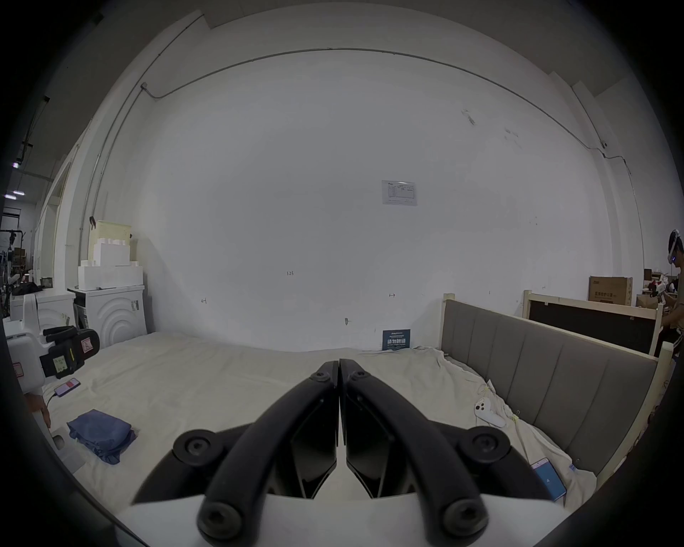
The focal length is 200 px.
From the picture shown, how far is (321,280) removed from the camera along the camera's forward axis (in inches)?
46.28

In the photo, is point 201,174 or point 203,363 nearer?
point 203,363

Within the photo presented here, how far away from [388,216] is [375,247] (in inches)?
8.24

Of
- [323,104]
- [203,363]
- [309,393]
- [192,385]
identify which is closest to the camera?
[309,393]

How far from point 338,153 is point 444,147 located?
2.565 ft

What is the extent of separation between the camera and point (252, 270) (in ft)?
3.836

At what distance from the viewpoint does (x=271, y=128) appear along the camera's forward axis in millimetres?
1145

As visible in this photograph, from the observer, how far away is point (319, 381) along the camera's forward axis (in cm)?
8.1

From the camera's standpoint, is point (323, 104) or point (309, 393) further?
point (323, 104)

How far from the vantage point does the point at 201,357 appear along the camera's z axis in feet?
2.776

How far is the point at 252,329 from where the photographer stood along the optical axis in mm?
1171

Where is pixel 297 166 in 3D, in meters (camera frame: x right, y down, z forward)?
(-0.286, -0.687, 1.159)

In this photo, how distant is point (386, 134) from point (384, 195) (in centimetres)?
48.5

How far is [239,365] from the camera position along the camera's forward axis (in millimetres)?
848

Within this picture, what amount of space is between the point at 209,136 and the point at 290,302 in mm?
1476

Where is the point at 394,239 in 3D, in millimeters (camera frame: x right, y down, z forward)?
(312, -207, 1177)

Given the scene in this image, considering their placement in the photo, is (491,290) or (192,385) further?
(491,290)

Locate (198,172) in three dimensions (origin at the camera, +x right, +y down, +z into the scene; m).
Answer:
(-1.083, -0.764, 1.149)

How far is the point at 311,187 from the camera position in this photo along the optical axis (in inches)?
45.86

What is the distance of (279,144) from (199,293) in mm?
1158

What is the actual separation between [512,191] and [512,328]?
4.380 feet

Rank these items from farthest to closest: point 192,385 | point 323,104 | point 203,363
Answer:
point 323,104 → point 203,363 → point 192,385

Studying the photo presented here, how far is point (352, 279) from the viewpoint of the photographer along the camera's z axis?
1.177 meters
